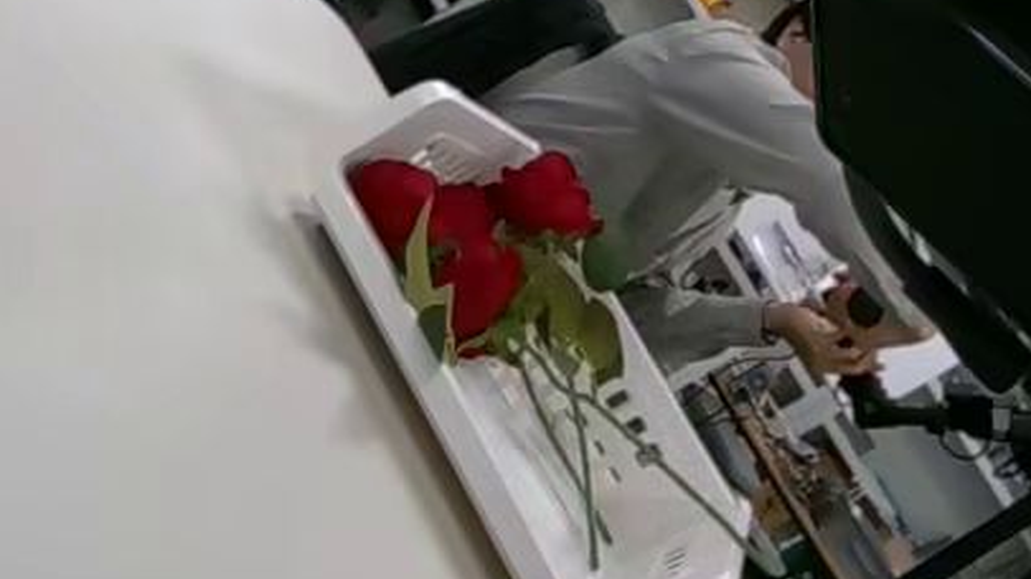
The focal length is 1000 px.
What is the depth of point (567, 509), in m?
0.76
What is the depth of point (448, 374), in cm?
59.2
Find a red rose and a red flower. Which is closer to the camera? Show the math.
Red rose: at (481, 283), depth: about 68.5 cm
Red flower: at (544, 191), depth: about 77.7 cm
Depths: 68.5 < 77.7
Answer: red rose
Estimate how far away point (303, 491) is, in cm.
45.8
